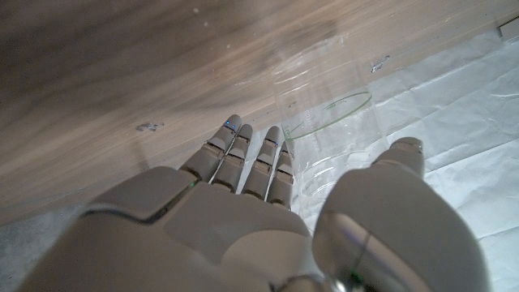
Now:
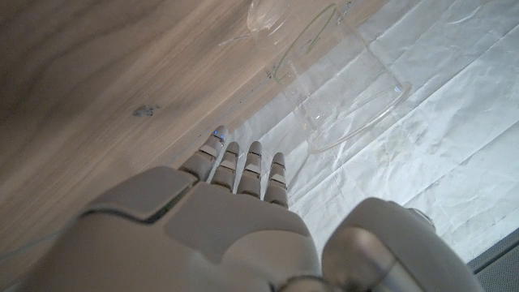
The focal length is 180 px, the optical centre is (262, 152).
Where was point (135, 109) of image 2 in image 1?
[137, 125]
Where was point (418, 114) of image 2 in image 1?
[434, 178]
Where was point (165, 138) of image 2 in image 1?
[169, 142]
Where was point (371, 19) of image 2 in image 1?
[410, 67]
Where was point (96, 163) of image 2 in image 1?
[93, 157]
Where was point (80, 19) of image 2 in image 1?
[82, 69]
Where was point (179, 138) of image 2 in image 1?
[184, 142]
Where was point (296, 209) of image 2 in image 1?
hidden
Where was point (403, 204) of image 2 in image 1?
hidden
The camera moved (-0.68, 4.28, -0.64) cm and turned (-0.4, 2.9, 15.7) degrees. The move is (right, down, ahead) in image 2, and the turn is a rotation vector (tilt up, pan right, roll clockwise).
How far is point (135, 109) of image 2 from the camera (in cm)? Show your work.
In image 1: (137, 125)
Lens distortion: small
With the camera's turn undone = (137, 125) rotated by (0.4, -2.9, -15.7) degrees = (120, 160)
Disparity in y = 160 − 109 = 51 px
Pixels from centre = 160 − 152 = 8 px
Depth = (focal length × move down − pixels from centre × move ahead) / disparity = (180 × 4.28 − 8 × (-0.64)) / 51 = (770.4 − (-5.12)) / 51 = 775.52 / 51 = 15.2 cm
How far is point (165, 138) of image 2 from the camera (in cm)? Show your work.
In image 1: (169, 142)
Lens distortion: small
With the camera's turn undone = (169, 142) rotated by (0.4, -2.9, -15.7) degrees = (158, 168)
Disparity in y = 168 − 138 = 30 px
Pixels from centre = 168 − 152 = 16 px
Depth = (focal length × move down − pixels from centre × move ahead) / disparity = (180 × 4.28 − 16 × (-0.64)) / 30 = (770.4 − (-10.24)) / 30 = 780.64 / 30 = 26.0 cm
